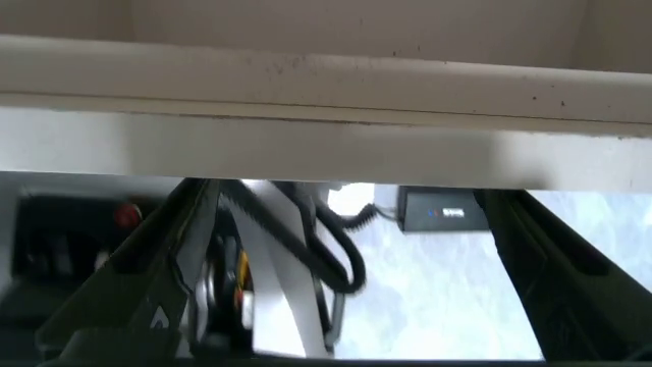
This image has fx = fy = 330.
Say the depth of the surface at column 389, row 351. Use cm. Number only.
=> 88.3
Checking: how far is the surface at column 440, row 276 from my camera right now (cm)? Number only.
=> 78.7
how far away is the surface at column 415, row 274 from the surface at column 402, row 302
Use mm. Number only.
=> 85
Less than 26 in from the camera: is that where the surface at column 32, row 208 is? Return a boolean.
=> true
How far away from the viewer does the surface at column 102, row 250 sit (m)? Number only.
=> 0.448
